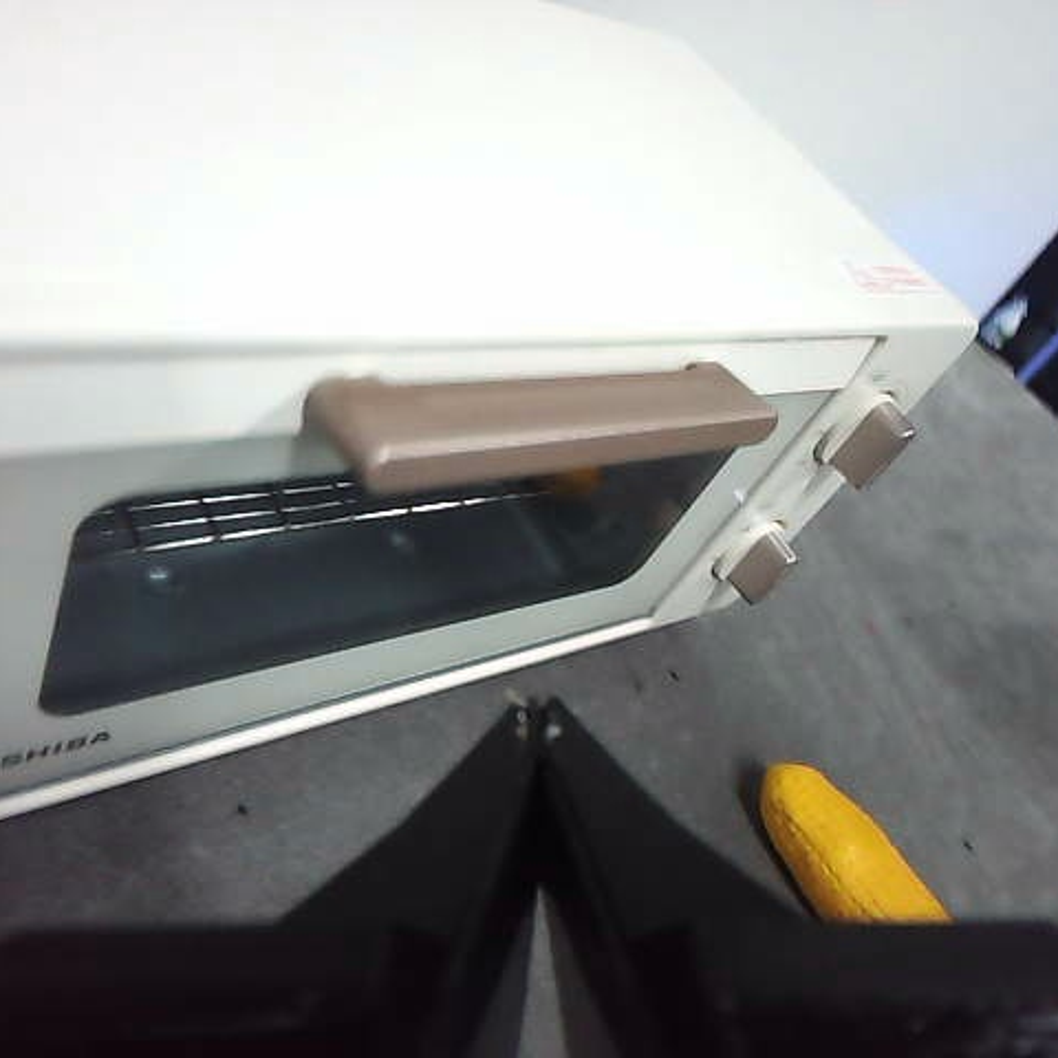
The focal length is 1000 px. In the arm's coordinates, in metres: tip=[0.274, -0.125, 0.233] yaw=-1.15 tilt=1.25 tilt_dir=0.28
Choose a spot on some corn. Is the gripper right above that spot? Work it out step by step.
Corn: pixel (849, 847)
Where the gripper would land: below the image
Offset right in the image ~ 0.215 m
Offset up in the image ~ 0.140 m
Image right, in the arm's axes = (cos(yaw), sin(yaw)) = (cos(-1.15), sin(-1.15)) = (0.408, -0.913)
Image up, in the arm's axes = (-sin(yaw), cos(yaw)) = (0.913, 0.408)
Move = offset right * image right + offset up * image up = 0.215 * (0.408, -0.913) + 0.140 * (0.913, 0.408) = (0.216, -0.139) m
New position = tip + move = (0.274, -0.125) + (0.216, -0.139) = (0.490, -0.264) m
Length of the move = sqrt(0.216**2 + (-0.139)**2) = 0.257 m
Lined up (within 0.02 m)? 0.257 >= 0.02, so no
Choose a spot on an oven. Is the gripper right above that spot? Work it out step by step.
Oven: pixel (325, 355)
Where the gripper would land: below the image
Offset right in the image ~ -0.040 m
Offset up in the image ~ 0.100 m
Image right, in the arm's axes = (cos(yaw), sin(yaw)) = (cos(-1.15), sin(-1.15)) = (0.408, -0.913)
Image up, in the arm's axes = (-sin(yaw), cos(yaw)) = (0.913, 0.408)
Move = offset right * image right + offset up * image up = -0.040 * (0.408, -0.913) + 0.100 * (0.913, 0.408) = (0.075, 0.077) m
New position = tip + move = (0.274, -0.125) + (0.075, 0.077) = (0.349, -0.048) m
Length of the move = sqrt(0.075**2 + 0.077**2) = 0.107 m
Lined up (within 0.02 m)? 0.107 >= 0.02, so no
